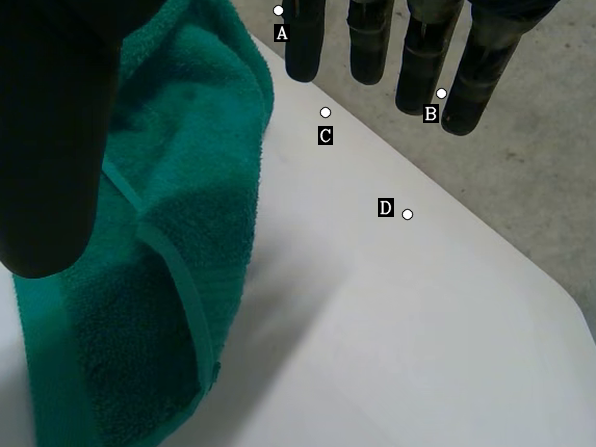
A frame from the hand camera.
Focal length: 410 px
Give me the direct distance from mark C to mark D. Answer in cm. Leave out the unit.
20.8
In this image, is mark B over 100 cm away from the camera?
No
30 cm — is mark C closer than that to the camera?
No
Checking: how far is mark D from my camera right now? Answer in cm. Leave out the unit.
55.2
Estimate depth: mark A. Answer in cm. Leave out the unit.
71.4
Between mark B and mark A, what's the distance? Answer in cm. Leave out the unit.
31.5
